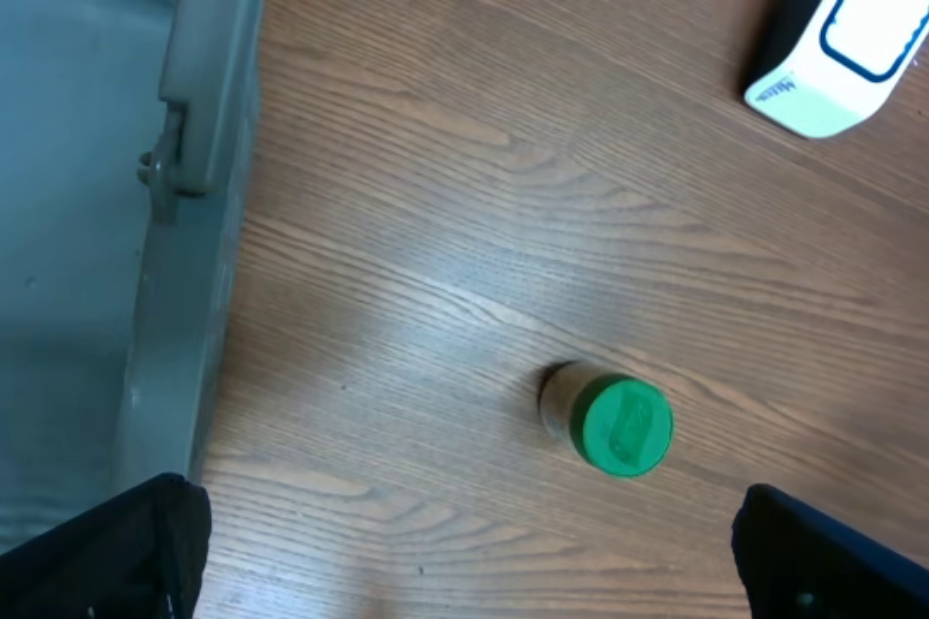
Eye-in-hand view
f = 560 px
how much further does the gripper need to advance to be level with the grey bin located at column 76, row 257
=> Approx. 26.6 cm.
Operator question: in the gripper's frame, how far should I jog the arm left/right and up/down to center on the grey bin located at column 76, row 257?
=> Left 25.3 cm / down 5.4 cm.
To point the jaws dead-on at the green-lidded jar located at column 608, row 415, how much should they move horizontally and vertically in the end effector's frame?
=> Right 9.1 cm / down 14.7 cm.
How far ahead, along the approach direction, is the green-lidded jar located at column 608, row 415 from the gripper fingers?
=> Approx. 22.4 cm.
